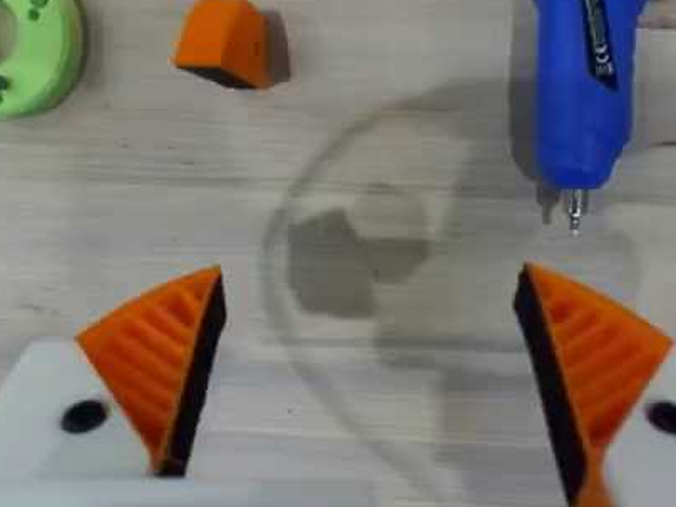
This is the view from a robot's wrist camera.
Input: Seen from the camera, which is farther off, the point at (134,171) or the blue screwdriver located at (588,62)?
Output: the point at (134,171)
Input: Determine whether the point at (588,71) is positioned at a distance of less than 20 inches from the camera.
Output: yes
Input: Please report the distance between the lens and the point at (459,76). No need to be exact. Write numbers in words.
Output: thirteen inches
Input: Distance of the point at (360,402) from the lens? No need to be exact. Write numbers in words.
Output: fourteen inches
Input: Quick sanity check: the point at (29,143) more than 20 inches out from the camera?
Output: no
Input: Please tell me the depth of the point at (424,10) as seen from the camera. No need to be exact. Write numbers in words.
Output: thirteen inches
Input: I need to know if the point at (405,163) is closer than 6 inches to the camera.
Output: no
